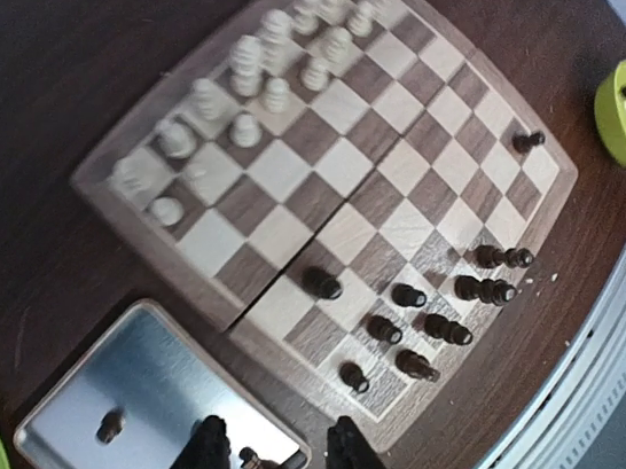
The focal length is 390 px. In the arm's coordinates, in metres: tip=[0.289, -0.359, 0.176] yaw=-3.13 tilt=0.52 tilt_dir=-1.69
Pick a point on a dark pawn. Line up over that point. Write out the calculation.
Dark pawn: at (445, 330)
Going straight down, the gripper lands at: (261, 339)
Gap right in the image ~ 0.113 m
Gap up in the image ~ 0.005 m
Image right, in the arm's axes = (cos(yaw), sin(yaw)) = (cos(-3.13), sin(-3.13)) = (-1.000, -0.012)
Image up, in the arm's axes = (-sin(yaw), cos(yaw)) = (0.012, -1.000)
Move = gap right * image right + gap up * image up = 0.113 * (-1.000, -0.012) + 0.005 * (0.012, -1.000) = (-0.113, -0.006) m
New position = tip + move = (0.289, -0.359) + (-0.113, -0.006) = (0.176, -0.365) m
Length of the move = sqrt((-0.113)**2 + (-0.006)**2) = 0.113 m
Lined up before the move (within 0.02 m)? 0.113 >= 0.02, so no
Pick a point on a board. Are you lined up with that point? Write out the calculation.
Board: at (390, 171)
Going straight down, the gripper lands at: (261, 339)
Gap right in the image ~ 0.085 m
Gap up in the image ~ 0.108 m
Image right, in the arm's axes = (cos(yaw), sin(yaw)) = (cos(-3.13), sin(-3.13)) = (-1.000, -0.012)
Image up, in the arm's axes = (-sin(yaw), cos(yaw)) = (0.012, -1.000)
Move = gap right * image right + gap up * image up = 0.085 * (-1.000, -0.012) + 0.108 * (0.012, -1.000) = (-0.084, -0.109) m
New position = tip + move = (0.289, -0.359) + (-0.084, -0.109) = (0.205, -0.468) m
Length of the move = sqrt((-0.084)**2 + (-0.109)**2) = 0.138 m
Lined up (within 0.02 m)? 0.138 >= 0.02, so no
